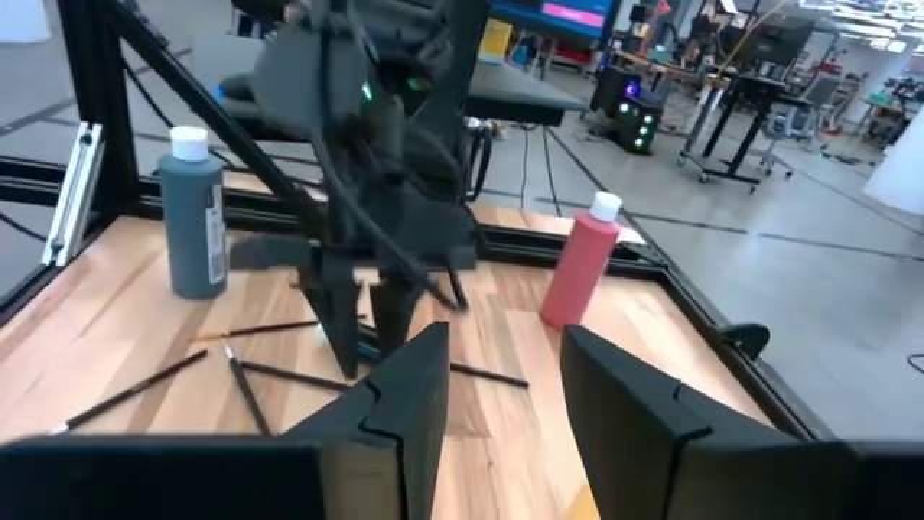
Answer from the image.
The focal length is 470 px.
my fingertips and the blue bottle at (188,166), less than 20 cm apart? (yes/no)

no

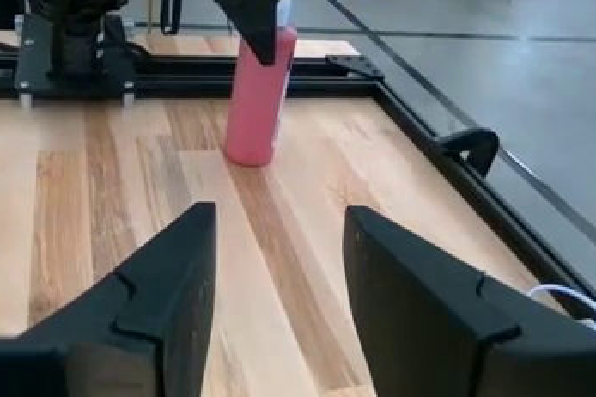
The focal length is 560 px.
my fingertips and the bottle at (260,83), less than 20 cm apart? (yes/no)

no

